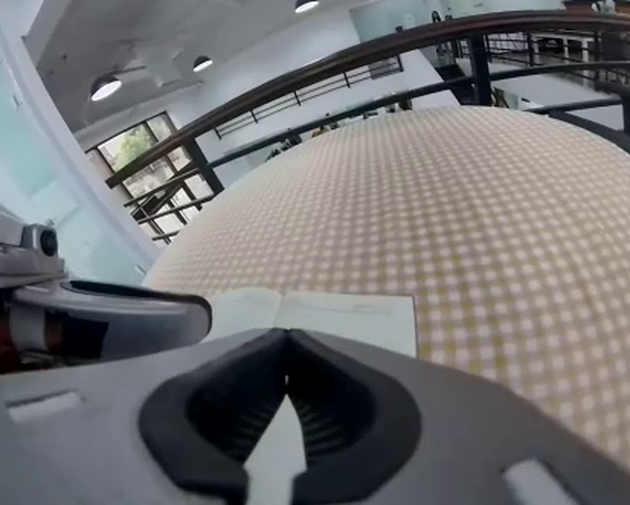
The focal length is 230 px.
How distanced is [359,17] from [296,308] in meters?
8.26

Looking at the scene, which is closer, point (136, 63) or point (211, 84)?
point (136, 63)

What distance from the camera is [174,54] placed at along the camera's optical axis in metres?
3.23

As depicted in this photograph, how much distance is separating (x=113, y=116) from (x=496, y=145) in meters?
6.08

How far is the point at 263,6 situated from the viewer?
375.8cm

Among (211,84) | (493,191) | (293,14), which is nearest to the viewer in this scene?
(493,191)

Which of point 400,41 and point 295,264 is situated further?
point 400,41

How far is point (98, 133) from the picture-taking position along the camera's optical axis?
319.9 cm

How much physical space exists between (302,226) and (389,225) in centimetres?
15.0

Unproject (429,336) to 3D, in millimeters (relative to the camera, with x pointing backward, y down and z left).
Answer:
(-205, 80, -106)

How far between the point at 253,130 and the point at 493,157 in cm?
772.1

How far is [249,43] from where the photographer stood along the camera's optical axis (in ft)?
15.95

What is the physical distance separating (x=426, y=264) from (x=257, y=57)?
26.134 ft

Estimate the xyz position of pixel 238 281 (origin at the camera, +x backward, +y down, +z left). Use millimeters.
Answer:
(-357, 49, 121)

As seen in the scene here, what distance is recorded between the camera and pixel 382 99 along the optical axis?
0.79 meters

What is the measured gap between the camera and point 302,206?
17.57 inches

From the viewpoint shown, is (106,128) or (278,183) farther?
(106,128)

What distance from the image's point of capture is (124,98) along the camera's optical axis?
10.367ft

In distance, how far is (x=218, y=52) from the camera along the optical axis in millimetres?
4739

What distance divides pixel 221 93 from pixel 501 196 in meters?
8.25

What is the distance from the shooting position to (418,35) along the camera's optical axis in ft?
1.85

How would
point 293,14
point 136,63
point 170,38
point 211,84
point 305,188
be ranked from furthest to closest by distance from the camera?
point 211,84 → point 293,14 → point 170,38 → point 136,63 → point 305,188

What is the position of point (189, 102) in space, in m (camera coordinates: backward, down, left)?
(-5.678, -4.703, 3.976)
